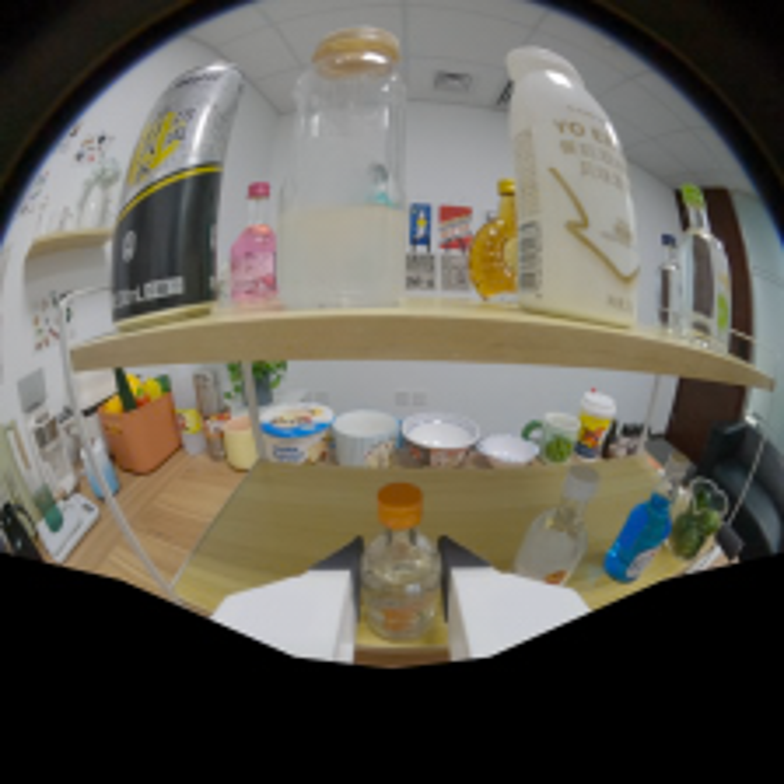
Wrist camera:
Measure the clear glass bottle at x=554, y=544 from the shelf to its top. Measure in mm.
98
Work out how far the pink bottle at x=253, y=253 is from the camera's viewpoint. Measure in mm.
183
